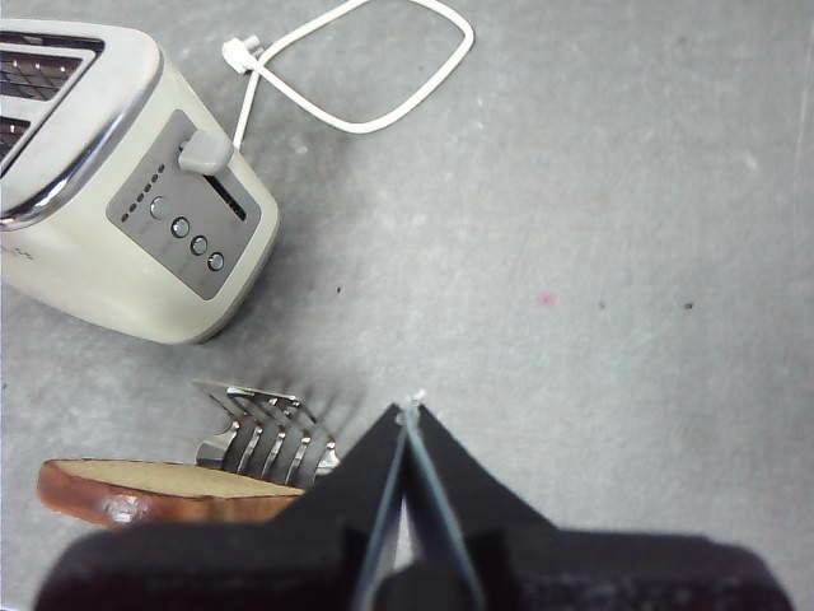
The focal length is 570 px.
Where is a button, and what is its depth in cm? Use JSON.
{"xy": [179, 228], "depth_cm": 37.1}
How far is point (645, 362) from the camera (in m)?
0.36
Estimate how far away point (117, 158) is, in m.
0.32
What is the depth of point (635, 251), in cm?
40.1
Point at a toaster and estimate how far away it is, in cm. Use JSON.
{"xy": [140, 223], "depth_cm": 34.5}
